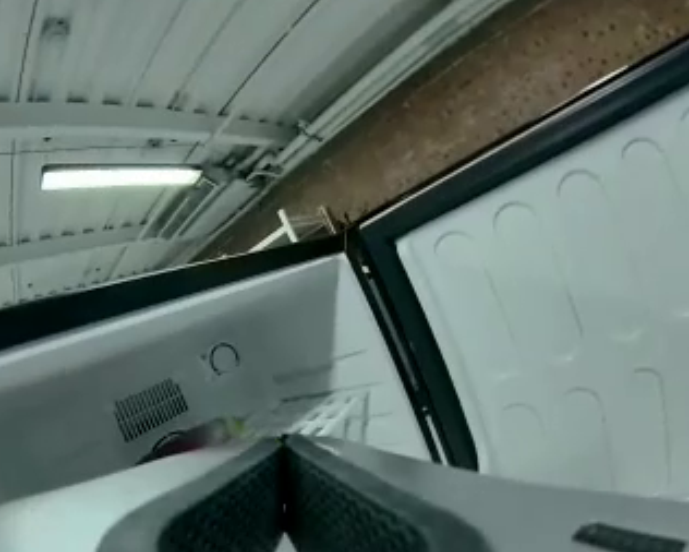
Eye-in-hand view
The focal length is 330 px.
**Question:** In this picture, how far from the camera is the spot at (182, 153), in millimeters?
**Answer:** The camera is 2617 millimeters from the spot at (182, 153).

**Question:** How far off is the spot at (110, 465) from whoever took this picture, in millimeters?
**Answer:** Roughly 265 millimeters from the viewpoint.

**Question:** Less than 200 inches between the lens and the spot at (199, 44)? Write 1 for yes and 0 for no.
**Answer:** 1

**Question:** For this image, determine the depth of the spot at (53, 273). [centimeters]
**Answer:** That's 317.4 centimeters.

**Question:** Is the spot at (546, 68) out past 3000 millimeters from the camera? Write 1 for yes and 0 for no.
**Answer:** 0

